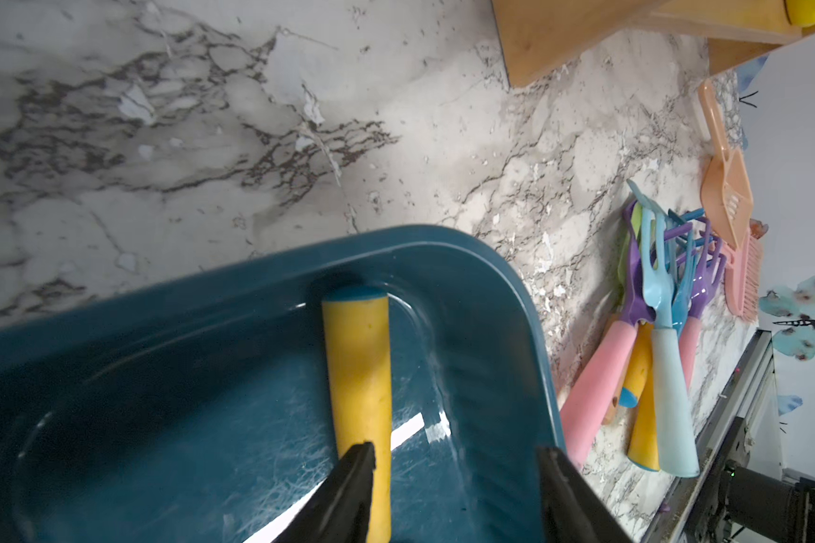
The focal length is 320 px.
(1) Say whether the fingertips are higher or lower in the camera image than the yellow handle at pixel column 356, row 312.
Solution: Lower.
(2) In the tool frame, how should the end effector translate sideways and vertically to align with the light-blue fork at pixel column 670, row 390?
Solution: 6.7 inches right / 3.8 inches down.
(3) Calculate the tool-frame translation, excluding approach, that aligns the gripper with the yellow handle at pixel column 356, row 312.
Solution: 1.4 inches left / 1.0 inches up.
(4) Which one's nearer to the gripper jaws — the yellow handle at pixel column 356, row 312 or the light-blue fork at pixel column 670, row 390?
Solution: The yellow handle.
